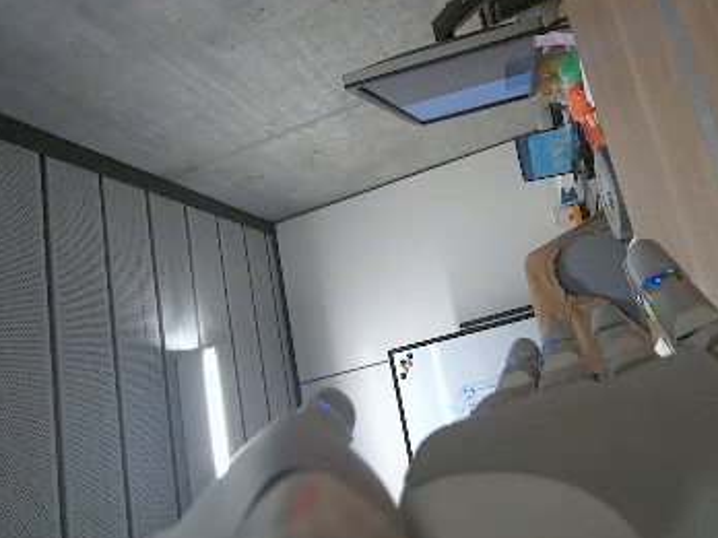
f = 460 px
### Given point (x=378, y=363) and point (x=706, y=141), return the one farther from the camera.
point (x=378, y=363)

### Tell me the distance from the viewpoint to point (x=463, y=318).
2.29m from the camera.

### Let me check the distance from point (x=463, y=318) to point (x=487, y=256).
Somewhere around 0.32m.

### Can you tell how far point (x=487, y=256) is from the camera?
It's 2.29m away.

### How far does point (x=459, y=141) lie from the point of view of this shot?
Estimated at 2.24m.

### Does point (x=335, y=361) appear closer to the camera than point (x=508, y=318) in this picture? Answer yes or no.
no

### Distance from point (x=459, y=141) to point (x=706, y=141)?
It's about 2.09m.

